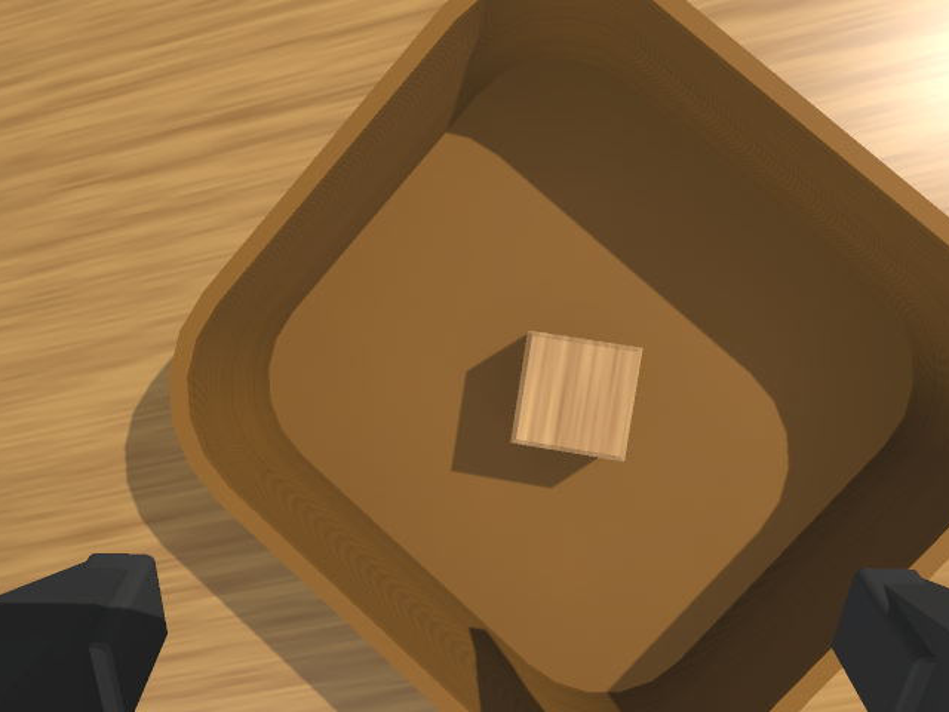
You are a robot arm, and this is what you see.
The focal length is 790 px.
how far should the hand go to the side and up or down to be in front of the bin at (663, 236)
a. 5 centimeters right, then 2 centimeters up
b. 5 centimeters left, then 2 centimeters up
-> a
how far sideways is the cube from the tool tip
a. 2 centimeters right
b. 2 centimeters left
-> a
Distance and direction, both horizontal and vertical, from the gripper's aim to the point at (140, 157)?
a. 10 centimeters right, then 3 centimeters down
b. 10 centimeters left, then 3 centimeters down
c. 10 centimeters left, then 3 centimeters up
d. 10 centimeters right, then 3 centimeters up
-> c
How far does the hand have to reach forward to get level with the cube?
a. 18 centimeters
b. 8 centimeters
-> b
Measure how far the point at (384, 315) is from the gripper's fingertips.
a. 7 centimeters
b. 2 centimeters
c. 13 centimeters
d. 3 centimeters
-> c
